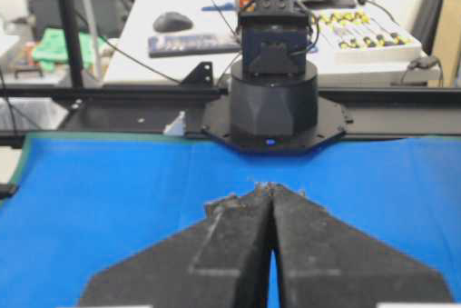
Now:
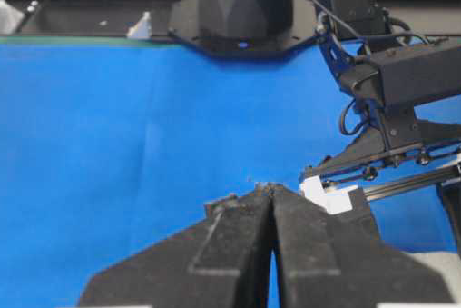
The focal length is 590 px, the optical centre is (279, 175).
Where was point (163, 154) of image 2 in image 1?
hidden
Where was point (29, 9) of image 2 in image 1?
[74, 106]
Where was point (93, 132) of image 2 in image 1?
[129, 221]
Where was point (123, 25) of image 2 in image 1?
[160, 123]
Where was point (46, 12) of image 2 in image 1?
[89, 109]
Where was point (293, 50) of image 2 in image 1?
[318, 147]
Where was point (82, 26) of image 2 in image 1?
[121, 123]
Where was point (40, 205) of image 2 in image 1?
[78, 290]
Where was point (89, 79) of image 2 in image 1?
[127, 172]
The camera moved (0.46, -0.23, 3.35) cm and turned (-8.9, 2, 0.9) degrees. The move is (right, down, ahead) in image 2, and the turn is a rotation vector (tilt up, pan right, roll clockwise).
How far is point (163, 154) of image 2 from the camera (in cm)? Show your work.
Same point in image 1: hidden, so can't triangulate
Estimated depth ≈ 58.8 cm
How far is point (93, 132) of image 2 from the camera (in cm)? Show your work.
Same point in image 1: (129, 221)
Lens distortion: small
With the camera's turn undone = (129, 221) rotated by (8.9, -2, -0.9) degrees = (107, 132)
Shift in x = 107 − 93 = 14 px
Pixels from centre = 107 − 279 = -172 px
Depth = (focal length × move right − pixels from centre × move ahead) ÷ shift = (590 × 0.46 − (-172) × 3.35) ÷ 14 = (271.4 − (-576.2)) ÷ 14 = 847.6 ÷ 14 = 60.5 cm
